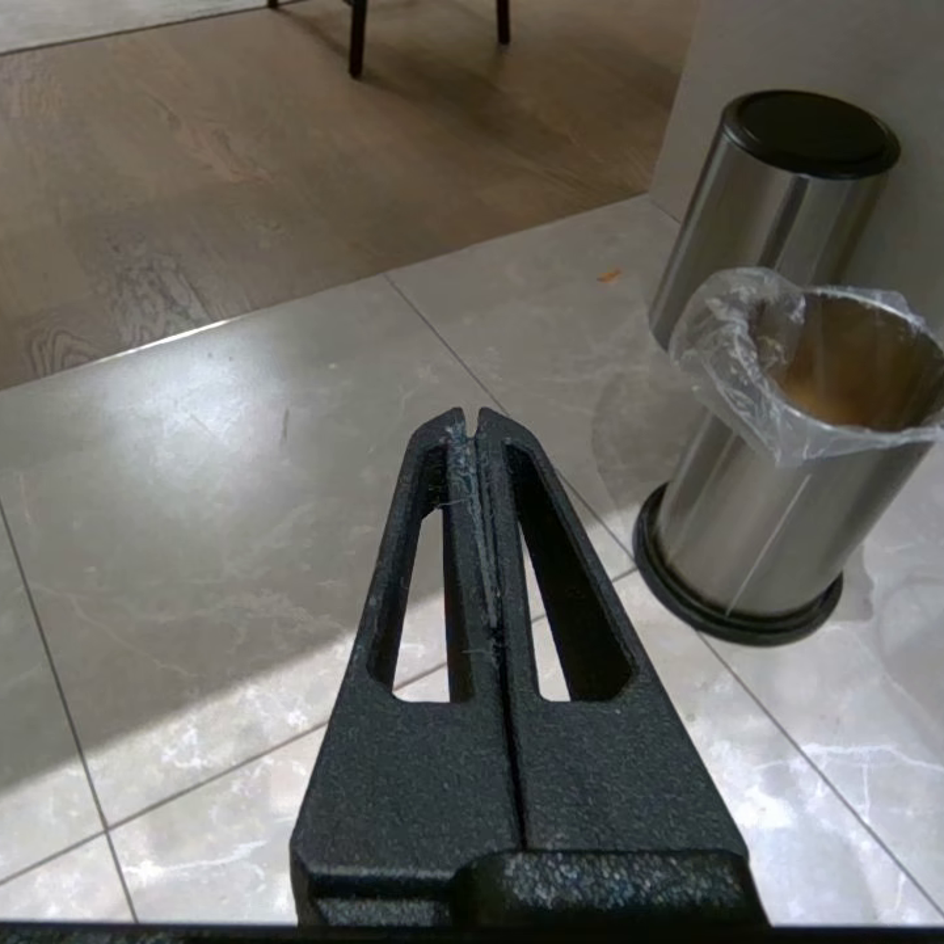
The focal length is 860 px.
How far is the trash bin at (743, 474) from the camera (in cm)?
85.5
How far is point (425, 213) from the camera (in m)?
1.46
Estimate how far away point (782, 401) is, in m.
0.70
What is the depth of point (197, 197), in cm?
147.2
